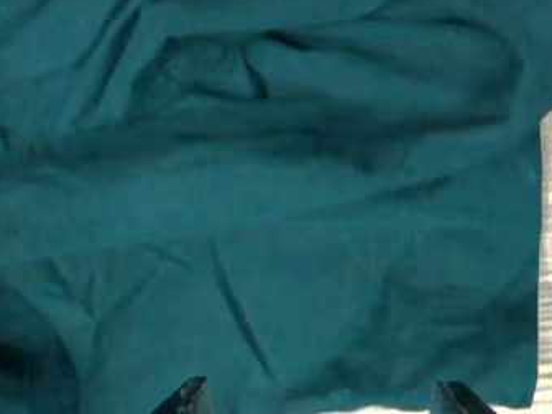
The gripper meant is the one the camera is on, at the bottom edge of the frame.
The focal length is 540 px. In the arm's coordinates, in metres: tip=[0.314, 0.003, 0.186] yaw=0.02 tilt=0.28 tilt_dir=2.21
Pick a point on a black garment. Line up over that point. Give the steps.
Black garment: pixel (179, 119)
Where the gripper would land: (395, 203)
Gap right in the image ≈ -0.120 m
Gap up in the image ≈ 0.043 m
Image right, in the arm's axes = (cos(yaw), sin(yaw)) = (cos(0.02), sin(0.02)) = (1.000, 0.020)
Image up, in the arm's axes = (-sin(yaw), cos(yaw)) = (-0.020, 1.000)
Move = gap right * image right + gap up * image up = -0.120 * (1.000, 0.020) + 0.043 * (-0.020, 1.000) = (-0.121, 0.041) m
New position = tip + move = (0.314, 0.003) + (-0.121, 0.041) = (0.193, 0.044) m
Distance to move = sqrt((-0.121)^2 + 0.041^2) = 0.128 m
Lined up to begin with (within 0.02 m)? 0.128 >= 0.02, so no
